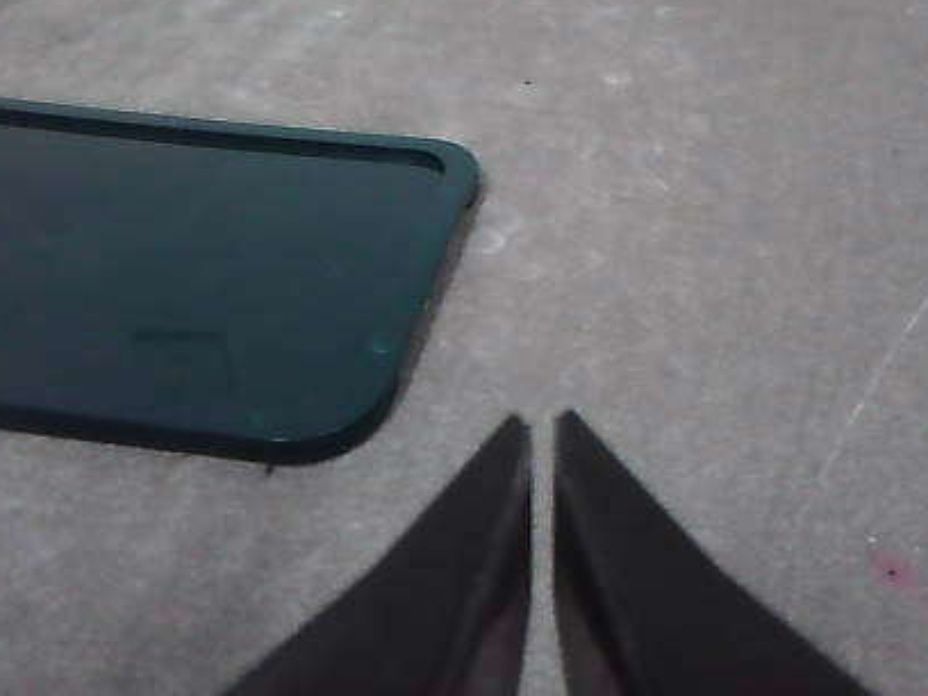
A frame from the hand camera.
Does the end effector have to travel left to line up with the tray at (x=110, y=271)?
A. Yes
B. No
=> A
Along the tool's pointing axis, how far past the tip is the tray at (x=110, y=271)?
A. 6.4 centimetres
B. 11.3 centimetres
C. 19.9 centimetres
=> C
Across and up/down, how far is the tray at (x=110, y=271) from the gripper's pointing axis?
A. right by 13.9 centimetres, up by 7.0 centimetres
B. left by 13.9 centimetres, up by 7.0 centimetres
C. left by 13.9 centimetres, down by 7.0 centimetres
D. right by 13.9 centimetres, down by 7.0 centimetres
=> C
